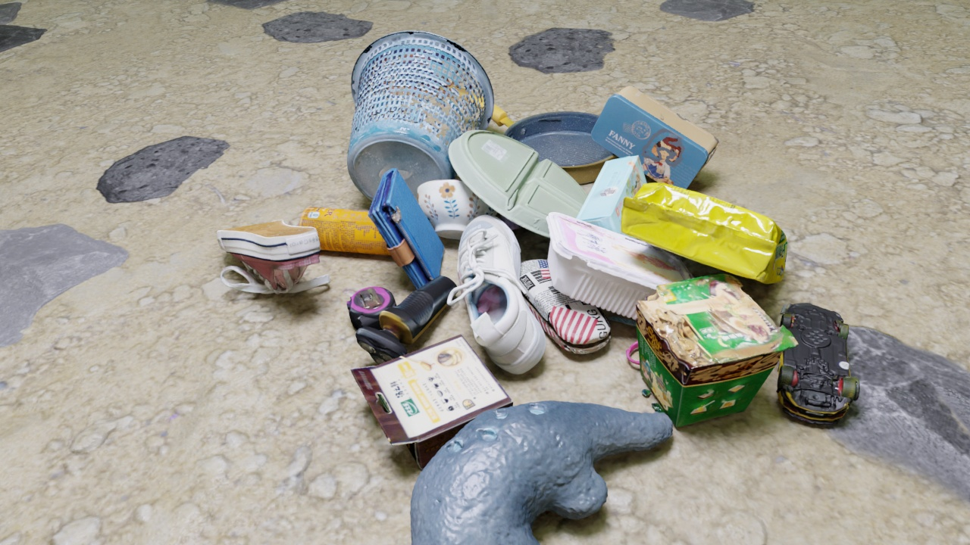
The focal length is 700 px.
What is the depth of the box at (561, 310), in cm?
80.8
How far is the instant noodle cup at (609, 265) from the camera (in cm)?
78.8
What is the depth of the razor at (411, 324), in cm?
79.3
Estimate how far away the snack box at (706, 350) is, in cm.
68.3
